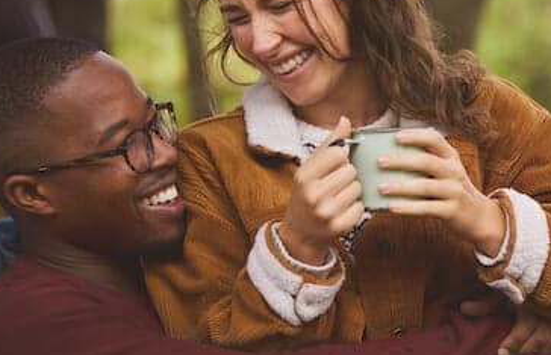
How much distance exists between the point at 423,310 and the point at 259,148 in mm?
489

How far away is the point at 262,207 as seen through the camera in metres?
2.50

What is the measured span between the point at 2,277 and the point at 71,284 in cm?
19

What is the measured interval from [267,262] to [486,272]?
418mm

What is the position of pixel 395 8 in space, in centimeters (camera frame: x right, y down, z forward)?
(26, -37, 260)

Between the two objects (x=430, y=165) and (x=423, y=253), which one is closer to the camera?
(x=430, y=165)

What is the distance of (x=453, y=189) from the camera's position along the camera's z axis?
2.11 metres

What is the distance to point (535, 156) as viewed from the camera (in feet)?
8.24

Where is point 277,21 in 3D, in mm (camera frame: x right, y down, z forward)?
(5, -320, 2442)

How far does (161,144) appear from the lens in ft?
8.24

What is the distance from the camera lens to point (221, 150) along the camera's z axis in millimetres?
2609

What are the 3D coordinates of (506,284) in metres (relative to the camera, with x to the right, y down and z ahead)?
(0.44, 0.20, 2.25)

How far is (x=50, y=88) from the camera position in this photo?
241 cm

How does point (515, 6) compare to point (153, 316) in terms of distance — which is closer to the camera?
point (153, 316)

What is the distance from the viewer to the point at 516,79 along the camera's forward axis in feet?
68.2

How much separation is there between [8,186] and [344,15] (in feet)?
2.58

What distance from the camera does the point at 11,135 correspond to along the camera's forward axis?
243 cm

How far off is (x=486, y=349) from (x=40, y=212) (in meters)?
0.96

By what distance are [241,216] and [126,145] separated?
0.29 m

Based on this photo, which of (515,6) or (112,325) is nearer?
(112,325)

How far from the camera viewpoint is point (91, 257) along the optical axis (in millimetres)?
2532

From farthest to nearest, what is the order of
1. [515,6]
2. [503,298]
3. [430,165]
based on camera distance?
[515,6]
[503,298]
[430,165]

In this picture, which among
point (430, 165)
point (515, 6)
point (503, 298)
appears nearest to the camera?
point (430, 165)
